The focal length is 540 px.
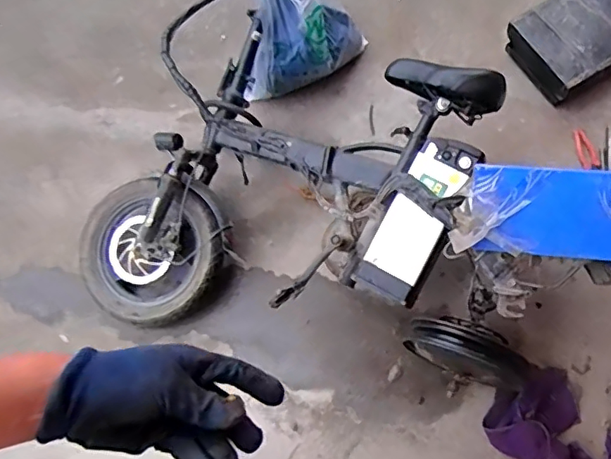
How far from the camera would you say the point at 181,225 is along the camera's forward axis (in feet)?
4.106

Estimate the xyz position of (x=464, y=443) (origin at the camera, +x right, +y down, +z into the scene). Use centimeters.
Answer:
(33.9, 45.0, 110.6)

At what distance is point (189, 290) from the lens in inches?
49.31

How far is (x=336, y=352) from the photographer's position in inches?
48.59

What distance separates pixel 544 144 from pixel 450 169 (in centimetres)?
37.4

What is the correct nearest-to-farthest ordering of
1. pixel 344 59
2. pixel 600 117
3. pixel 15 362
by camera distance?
pixel 15 362 < pixel 600 117 < pixel 344 59

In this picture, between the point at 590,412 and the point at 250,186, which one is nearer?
the point at 590,412

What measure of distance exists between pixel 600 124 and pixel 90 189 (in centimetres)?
134.2

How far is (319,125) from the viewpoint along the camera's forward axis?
4.831ft

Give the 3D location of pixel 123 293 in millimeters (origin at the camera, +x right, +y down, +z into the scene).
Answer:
(-386, 141, 1307)

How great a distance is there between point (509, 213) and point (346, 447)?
0.600 metres

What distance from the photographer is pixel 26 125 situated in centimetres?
150.5

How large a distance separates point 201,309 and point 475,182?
659mm

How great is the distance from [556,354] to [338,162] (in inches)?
26.28

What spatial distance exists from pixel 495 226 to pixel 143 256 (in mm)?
747

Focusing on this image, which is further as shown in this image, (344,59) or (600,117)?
(344,59)

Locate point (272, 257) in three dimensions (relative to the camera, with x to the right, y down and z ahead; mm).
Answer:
(-70, 68, 1362)

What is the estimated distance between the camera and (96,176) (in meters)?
1.565

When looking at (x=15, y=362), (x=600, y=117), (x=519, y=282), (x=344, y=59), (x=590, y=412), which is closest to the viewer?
(x=15, y=362)

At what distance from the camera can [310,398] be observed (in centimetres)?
120.4

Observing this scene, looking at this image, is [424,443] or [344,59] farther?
[344,59]

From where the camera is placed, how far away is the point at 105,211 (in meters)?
1.306

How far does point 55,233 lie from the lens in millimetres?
1336
